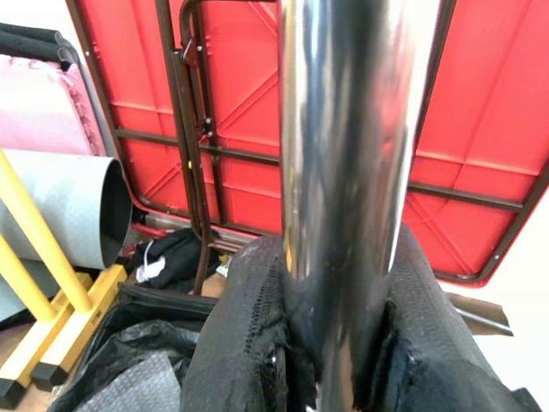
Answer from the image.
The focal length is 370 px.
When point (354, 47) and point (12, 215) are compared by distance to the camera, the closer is point (354, 47).
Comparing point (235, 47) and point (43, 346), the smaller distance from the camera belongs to point (235, 47).
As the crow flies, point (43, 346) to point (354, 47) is 1035 millimeters.
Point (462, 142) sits 600 millimeters from the camera.
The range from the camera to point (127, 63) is 718 millimeters.
